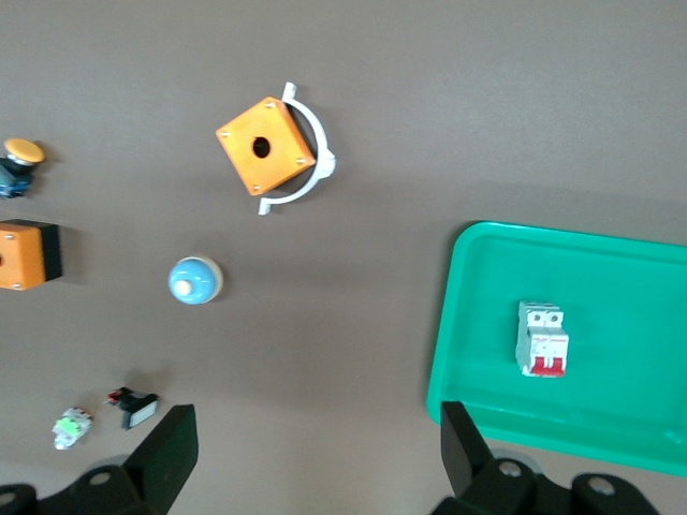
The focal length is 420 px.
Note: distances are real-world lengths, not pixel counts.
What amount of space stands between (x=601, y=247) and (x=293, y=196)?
1.105ft

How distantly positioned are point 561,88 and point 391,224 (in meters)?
0.226

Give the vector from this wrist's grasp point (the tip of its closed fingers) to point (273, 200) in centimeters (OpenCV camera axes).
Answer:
(-7.5, -12.9, 32.3)

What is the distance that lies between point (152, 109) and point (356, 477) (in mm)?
561

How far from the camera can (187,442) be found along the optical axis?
14.1cm

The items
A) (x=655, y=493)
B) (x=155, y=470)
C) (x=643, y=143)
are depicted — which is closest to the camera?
(x=155, y=470)

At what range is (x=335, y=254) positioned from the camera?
20.13 inches

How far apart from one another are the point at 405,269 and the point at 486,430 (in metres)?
0.222

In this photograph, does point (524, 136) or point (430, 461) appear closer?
point (524, 136)

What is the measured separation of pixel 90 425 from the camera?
2.139 feet

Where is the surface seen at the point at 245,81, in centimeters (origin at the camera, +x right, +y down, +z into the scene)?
(-11.6, -20.6, 47.7)

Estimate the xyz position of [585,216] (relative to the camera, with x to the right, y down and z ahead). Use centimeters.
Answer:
(26.1, -4.7, 45.0)

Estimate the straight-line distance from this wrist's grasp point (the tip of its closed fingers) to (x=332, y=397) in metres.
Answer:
0.419

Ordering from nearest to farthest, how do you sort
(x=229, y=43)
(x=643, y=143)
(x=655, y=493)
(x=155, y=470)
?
(x=155, y=470)
(x=643, y=143)
(x=229, y=43)
(x=655, y=493)

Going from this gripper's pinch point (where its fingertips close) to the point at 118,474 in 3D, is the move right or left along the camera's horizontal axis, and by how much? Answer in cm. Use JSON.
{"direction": "left", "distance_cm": 4.8}

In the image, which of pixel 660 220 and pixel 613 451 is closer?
pixel 660 220

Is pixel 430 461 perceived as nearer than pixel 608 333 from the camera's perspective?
No

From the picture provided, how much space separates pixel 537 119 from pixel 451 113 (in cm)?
8.9

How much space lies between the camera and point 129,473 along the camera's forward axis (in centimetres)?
11.1

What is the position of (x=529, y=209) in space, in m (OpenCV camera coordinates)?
(0.203, -0.055, 0.459)

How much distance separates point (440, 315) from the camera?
1.664 feet

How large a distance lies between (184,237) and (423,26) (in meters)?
0.379

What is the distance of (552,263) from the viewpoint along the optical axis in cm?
46.6

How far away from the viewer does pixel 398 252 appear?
49.7 centimetres

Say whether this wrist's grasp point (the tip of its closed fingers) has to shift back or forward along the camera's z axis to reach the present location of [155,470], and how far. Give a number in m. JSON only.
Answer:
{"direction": "back", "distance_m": 0.047}

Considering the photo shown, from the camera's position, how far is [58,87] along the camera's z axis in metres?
0.520

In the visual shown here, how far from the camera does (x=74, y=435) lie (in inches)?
24.41
